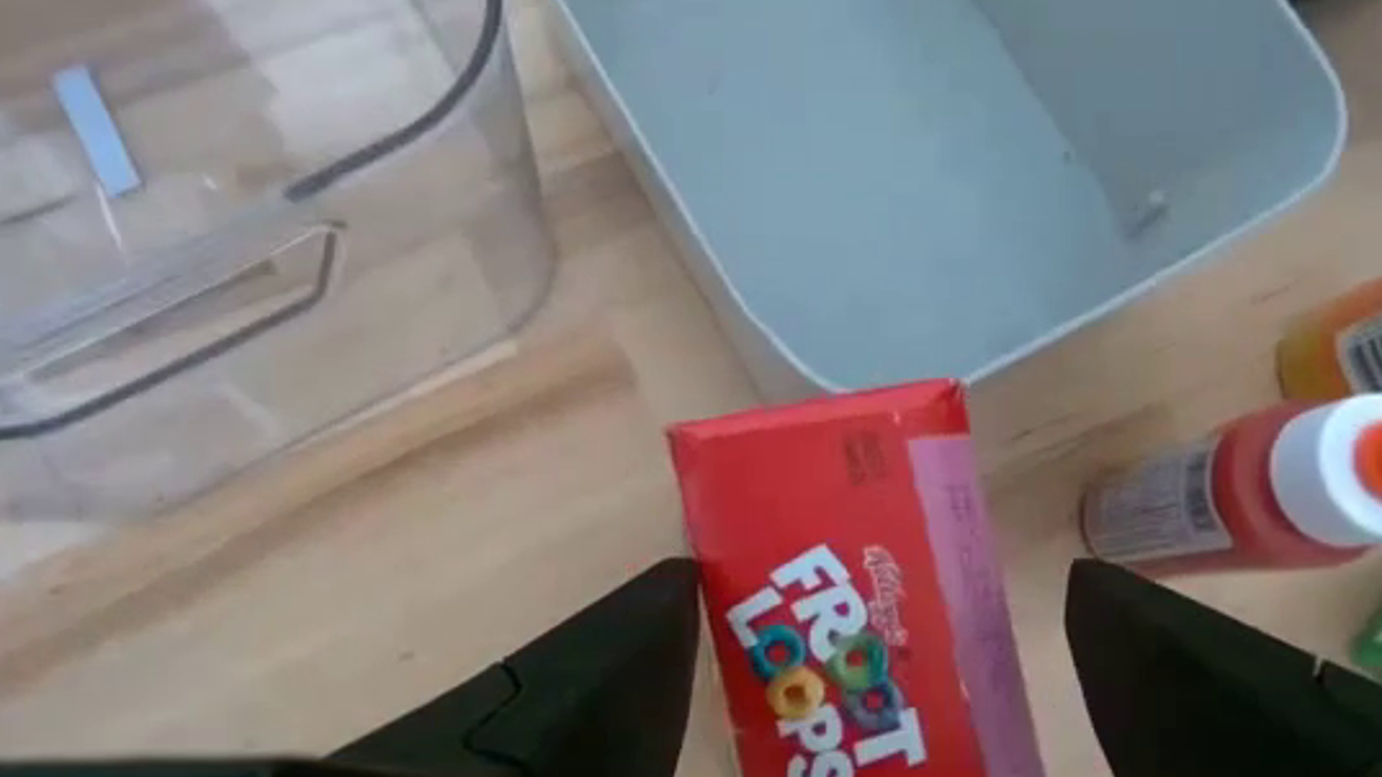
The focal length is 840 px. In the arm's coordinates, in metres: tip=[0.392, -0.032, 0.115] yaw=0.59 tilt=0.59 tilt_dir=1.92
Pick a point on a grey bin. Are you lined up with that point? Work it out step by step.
Grey bin: at (945, 163)
Where the gripper would land: (889, 602)
Error right in the image ≈ 0.050 m
Error up in the image ≈ 0.139 m
Image right, in the arm's axes = (cos(yaw), sin(yaw)) = (cos(0.59), sin(0.59)) = (0.831, 0.556)
Image up, in the arm's axes = (-sin(yaw), cos(yaw)) = (-0.556, 0.831)
Move = error right × image right + error up × image up = 0.050 × (0.831, 0.556) + 0.139 × (-0.556, 0.831) = (-0.036, 0.143) m
New position = tip + move = (0.392, -0.032) + (-0.036, 0.143) = (0.356, 0.111) m
Distance to move = √((-0.036)² + 0.143²) = 0.147 m
Lined up (within 0.02 m)? 0.147 ≥ 0.02, so no
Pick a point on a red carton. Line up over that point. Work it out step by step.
Red carton: at (837, 515)
Where the gripper would land: (889, 602)
Error right in the image ≈ -0.009 m
Error up in the image ≈ 0.010 m
Image right, in the arm's axes = (cos(yaw), sin(yaw)) = (cos(0.59), sin(0.59)) = (0.831, 0.556)
Image up, in the arm's axes = (-sin(yaw), cos(yaw)) = (-0.556, 0.831)
Move = error right × image right + error up × image up = -0.009 × (0.831, 0.556) + 0.010 × (-0.556, 0.831) = (-0.013, 0.003) m
New position = tip + move = (0.392, -0.032) + (-0.013, 0.003) = (0.379, -0.029) m
Distance to move = √((-0.013)² + 0.003²) = 0.013 m
Lined up already (within 0.02 m)? 0.013 < 0.02, so yes
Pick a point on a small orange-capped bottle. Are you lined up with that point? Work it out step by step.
Small orange-capped bottle: at (1324, 479)
Where the gripper would land: (889, 602)
Error right in the image ≈ 0.088 m
Error up in the image ≈ 0.023 m
Image right, in the arm's axes = (cos(yaw), sin(yaw)) = (cos(0.59), sin(0.59)) = (0.831, 0.556)
Image up, in the arm's axes = (-sin(yaw), cos(yaw)) = (-0.556, 0.831)
Move = error right × image right + error up × image up = 0.088 × (0.831, 0.556) + 0.023 × (-0.556, 0.831) = (0.060, 0.068) m
New position = tip + move = (0.392, -0.032) + (0.060, 0.068) = (0.452, 0.036) m
Distance to move = √(0.060² + 0.068²) = 0.091 m
Lined up (within 0.02 m)? 0.091 ≥ 0.02, so no
